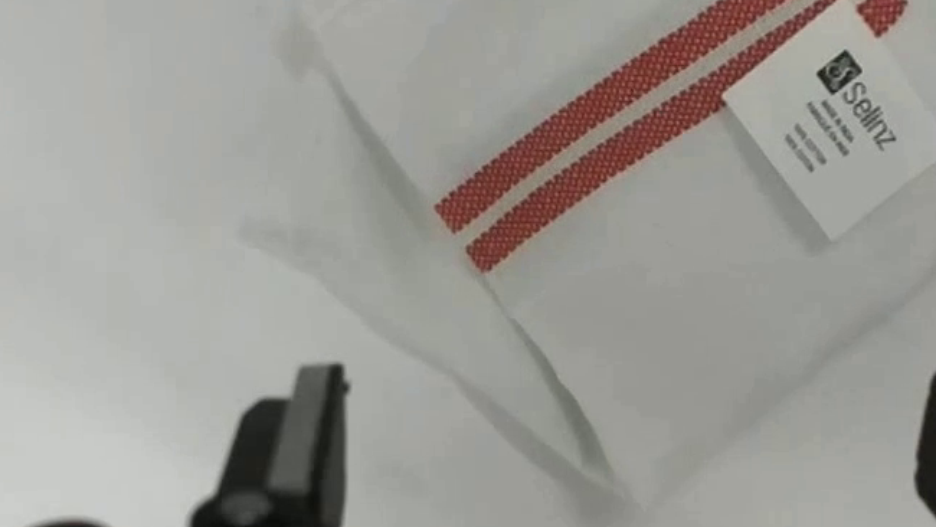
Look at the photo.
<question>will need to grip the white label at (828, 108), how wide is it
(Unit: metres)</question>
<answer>0.043 m</answer>
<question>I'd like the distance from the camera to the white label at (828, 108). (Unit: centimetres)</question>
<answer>29.9 cm</answer>
